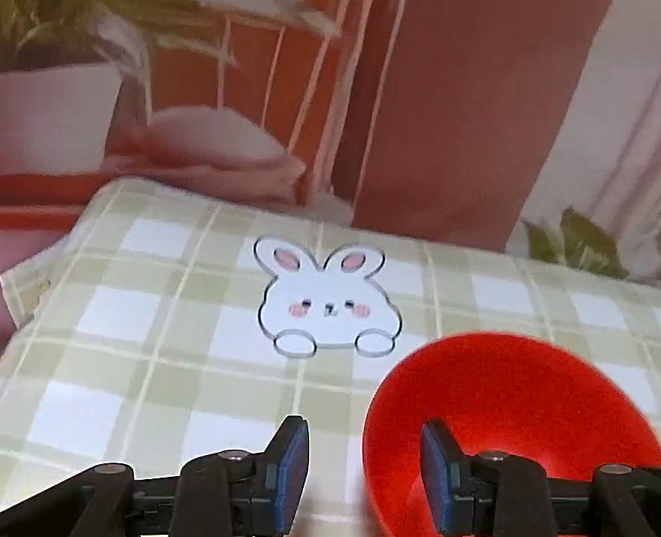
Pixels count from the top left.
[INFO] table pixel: x=161, y=331
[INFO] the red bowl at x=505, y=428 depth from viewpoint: 226 mm
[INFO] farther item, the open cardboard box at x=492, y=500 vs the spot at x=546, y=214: Can't see any open cardboard box
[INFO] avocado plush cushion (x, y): No avocado plush cushion in view
